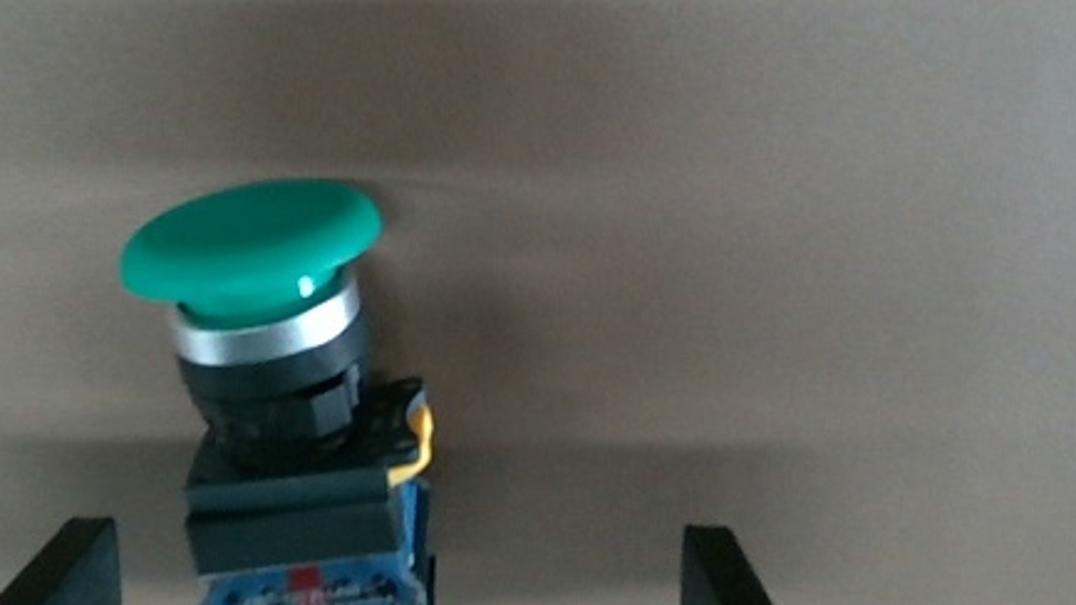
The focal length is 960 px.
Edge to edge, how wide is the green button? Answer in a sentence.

The span of the green button from edge to edge is 3.8 centimetres.

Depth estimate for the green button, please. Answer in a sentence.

The camera is separated from the green button by 13.6 centimetres.

